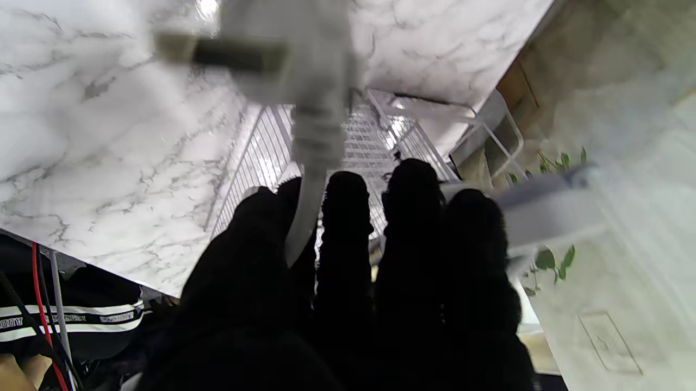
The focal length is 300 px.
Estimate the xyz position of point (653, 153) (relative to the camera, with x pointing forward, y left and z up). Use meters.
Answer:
(0.489, -0.523, 0.091)

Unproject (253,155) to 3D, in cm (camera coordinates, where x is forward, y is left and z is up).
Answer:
(34.1, 10.1, 6.0)

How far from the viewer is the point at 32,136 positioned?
0.257 m

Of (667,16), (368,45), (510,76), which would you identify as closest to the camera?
(368,45)

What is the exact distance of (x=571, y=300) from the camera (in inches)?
28.47

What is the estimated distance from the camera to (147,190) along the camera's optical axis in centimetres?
37.7

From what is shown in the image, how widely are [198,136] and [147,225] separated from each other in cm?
19.7

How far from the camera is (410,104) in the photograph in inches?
17.15

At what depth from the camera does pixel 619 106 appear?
528 mm

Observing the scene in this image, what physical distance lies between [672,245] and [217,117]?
2.404 ft

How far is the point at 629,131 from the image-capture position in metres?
0.518

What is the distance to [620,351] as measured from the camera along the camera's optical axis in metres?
0.626

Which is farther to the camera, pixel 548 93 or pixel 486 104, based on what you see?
pixel 486 104

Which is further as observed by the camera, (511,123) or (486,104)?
(486,104)

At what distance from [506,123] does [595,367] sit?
639 millimetres

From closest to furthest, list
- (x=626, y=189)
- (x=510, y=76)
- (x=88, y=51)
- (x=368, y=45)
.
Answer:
1. (x=88, y=51)
2. (x=368, y=45)
3. (x=626, y=189)
4. (x=510, y=76)

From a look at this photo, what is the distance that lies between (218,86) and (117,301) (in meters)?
1.120

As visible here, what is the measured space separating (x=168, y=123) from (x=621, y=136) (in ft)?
2.377

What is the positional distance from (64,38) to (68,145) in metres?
0.113

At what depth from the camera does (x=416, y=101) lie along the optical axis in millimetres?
440

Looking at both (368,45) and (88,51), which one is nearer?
(88,51)

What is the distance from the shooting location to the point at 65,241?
1.309 ft

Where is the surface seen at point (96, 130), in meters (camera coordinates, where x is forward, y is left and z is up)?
(0.278, 0.231, 0.073)
